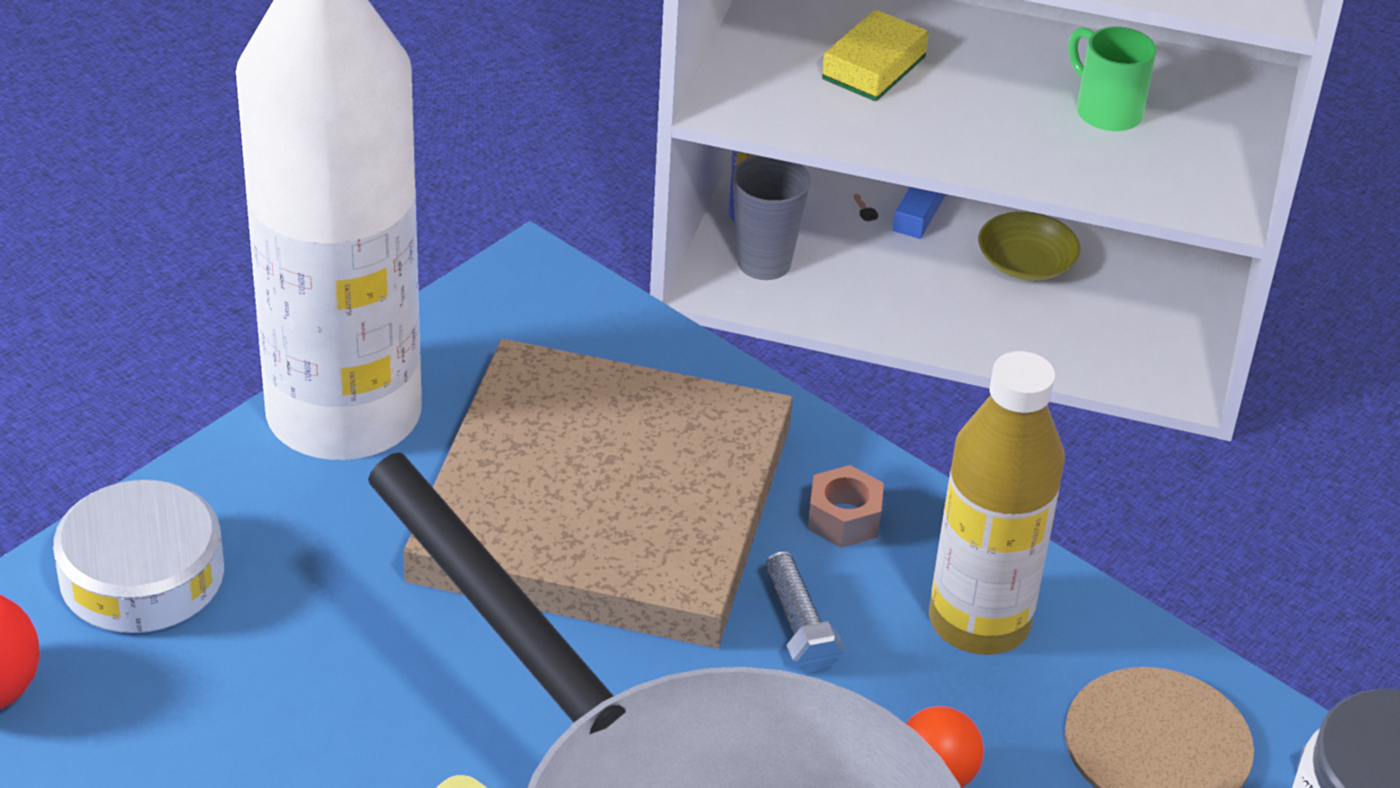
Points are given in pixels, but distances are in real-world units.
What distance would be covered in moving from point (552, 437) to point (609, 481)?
0.151ft

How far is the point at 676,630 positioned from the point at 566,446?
0.134 m

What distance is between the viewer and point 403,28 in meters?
3.102

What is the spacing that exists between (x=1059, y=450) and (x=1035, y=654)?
131mm

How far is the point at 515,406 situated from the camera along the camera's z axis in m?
1.456

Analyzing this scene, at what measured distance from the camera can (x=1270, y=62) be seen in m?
2.703

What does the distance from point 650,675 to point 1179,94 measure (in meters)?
1.472

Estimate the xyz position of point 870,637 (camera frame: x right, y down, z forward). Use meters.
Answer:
(0.090, 0.128, 1.374)

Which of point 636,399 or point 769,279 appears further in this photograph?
point 769,279

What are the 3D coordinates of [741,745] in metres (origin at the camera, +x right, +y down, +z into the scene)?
(0.020, 0.165, 1.231)

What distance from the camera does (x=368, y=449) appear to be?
1.453m

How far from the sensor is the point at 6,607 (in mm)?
1290

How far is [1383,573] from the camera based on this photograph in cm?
251.1

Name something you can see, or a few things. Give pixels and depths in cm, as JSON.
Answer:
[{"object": "box", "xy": [612, 488], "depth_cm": 141.1}, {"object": "coaster", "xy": [1157, 732], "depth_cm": 133.0}]

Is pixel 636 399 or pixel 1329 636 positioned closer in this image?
pixel 636 399

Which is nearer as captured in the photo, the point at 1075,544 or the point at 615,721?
the point at 615,721

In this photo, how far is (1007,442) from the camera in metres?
1.280

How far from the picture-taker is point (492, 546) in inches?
54.13
